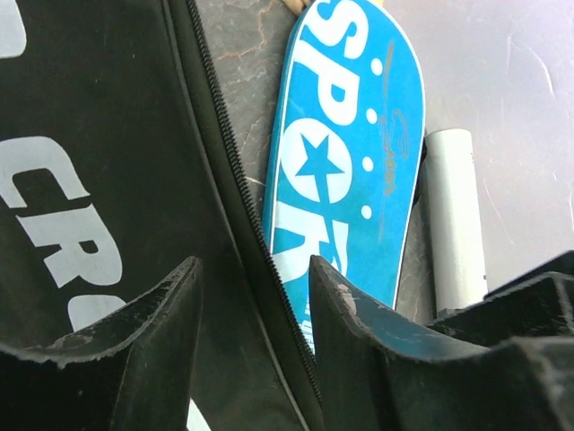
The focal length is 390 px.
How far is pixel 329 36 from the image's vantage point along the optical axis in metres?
0.463

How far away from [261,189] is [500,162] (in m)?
0.437

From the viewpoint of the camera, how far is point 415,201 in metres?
0.561

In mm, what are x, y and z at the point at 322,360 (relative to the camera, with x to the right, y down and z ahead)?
(10, 43, 115)

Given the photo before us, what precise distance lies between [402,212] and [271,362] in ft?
1.215

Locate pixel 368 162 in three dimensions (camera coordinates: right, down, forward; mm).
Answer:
(98, -65, 481)

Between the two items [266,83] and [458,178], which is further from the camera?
[458,178]

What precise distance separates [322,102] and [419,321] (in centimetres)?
31.6

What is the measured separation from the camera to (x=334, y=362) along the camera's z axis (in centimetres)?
9.9

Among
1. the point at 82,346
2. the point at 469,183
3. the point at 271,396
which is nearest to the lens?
the point at 82,346

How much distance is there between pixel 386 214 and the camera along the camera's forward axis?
483 millimetres

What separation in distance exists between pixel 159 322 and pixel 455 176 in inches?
21.90

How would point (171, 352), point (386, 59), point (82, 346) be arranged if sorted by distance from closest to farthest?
point (82, 346)
point (171, 352)
point (386, 59)

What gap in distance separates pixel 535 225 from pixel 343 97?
1.311 ft

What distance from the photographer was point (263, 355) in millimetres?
173

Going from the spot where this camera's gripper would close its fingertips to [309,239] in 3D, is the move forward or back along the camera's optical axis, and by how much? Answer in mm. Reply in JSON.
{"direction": "forward", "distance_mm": 256}

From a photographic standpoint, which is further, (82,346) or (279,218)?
(279,218)

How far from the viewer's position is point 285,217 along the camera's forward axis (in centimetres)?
39.1

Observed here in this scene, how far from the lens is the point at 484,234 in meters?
0.695

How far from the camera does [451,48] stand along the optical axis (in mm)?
620

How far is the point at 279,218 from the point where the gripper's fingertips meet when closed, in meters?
0.237

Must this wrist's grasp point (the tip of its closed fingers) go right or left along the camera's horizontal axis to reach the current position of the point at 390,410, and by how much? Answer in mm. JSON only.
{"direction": "right", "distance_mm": 28}

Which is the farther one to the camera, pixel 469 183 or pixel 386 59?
pixel 469 183

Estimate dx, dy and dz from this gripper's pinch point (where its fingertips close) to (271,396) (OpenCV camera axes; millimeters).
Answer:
(5, 65, 31)

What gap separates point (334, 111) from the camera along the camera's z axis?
18.04 inches

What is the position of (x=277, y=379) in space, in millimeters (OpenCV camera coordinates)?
(-5, 74, 174)
